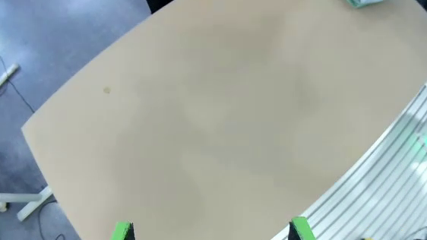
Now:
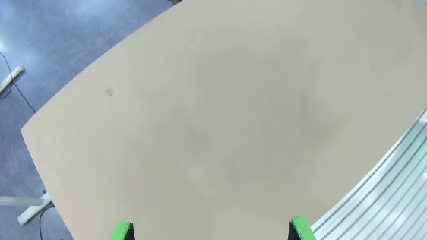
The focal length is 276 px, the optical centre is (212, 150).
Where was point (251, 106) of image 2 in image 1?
[243, 101]
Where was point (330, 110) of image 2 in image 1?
[318, 104]
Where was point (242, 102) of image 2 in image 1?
[234, 98]
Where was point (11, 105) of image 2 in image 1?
[8, 103]
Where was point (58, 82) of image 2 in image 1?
[54, 79]
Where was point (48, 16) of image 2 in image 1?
[41, 13]
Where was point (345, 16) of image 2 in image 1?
[333, 12]
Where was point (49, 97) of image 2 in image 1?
[45, 94]
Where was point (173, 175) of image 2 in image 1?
[170, 168]
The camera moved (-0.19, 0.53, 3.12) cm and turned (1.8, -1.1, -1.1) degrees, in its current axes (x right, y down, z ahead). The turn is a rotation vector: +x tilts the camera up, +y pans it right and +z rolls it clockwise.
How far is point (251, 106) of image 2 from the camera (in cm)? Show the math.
Same point in image 1: (243, 101)
Lens distortion: small
With the camera's turn undone = (243, 101) rotated by (-1.8, 1.1, 1.1) degrees = (249, 110)
Shift in y = 110 - 106 = 4 px, too small to triangulate
Depth ≈ 56.7 cm
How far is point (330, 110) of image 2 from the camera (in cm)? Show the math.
Same point in image 1: (318, 104)
Lens distortion: too large to triangulate
Depth ≈ 55.5 cm
